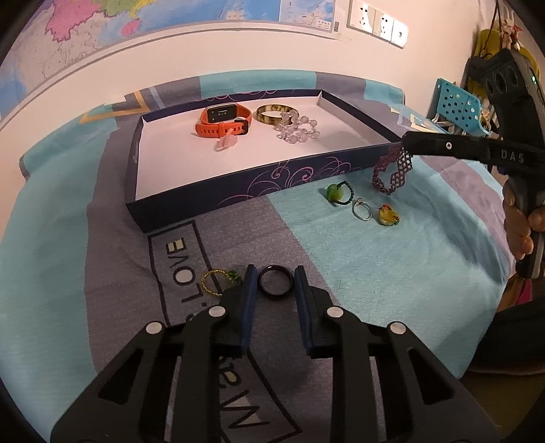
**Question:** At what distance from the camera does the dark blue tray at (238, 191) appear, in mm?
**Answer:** 156mm

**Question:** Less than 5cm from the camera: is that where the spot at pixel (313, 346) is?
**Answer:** nope

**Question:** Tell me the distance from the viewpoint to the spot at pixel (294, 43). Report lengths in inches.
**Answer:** 12.7in

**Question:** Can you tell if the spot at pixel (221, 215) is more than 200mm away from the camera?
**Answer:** nope

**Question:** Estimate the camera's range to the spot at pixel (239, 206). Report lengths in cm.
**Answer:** 16.5cm

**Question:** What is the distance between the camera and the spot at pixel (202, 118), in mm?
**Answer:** 228mm

